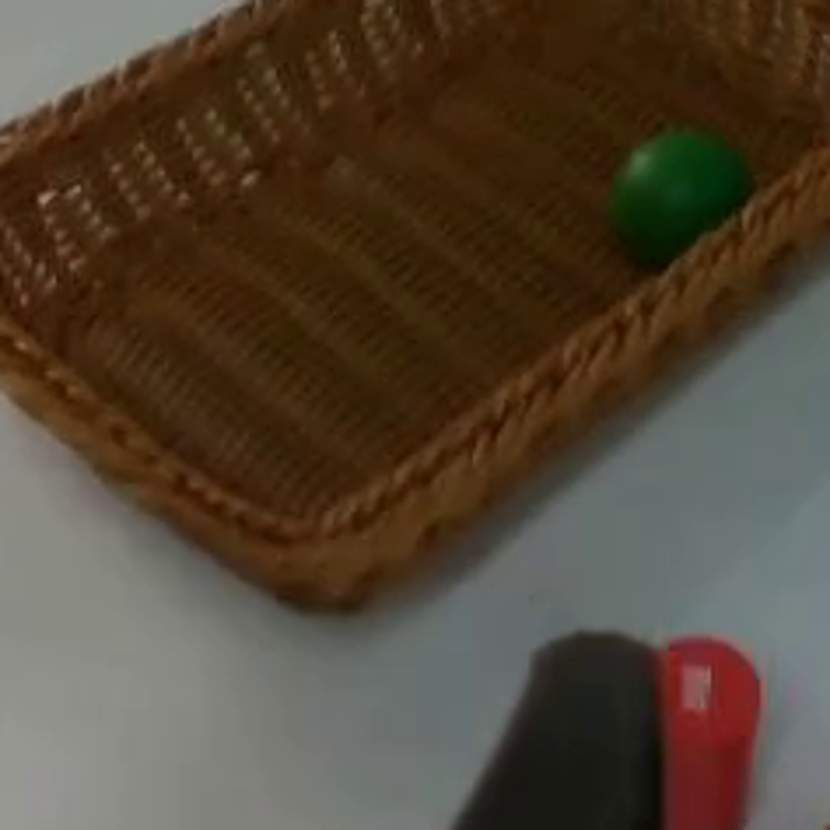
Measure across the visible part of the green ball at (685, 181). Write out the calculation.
Actual size: about 4.2 cm
Edges: (617, 233), (729, 148)
Apparent size = sqrt((729 - 617)^2 + (233 - 148)^2) = 141 px
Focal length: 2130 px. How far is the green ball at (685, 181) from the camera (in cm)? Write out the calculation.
Depth = focal length * actual size / apparent size = 2130 * 4.2 / 141 = 63.4 cm
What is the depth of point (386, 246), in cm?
66.5
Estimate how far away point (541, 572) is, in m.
0.59
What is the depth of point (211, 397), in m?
0.62
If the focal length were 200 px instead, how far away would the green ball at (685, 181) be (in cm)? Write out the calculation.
Depth = focal length * actual size / apparent size = 200 * 4.2 / 141 = 6.0 cm
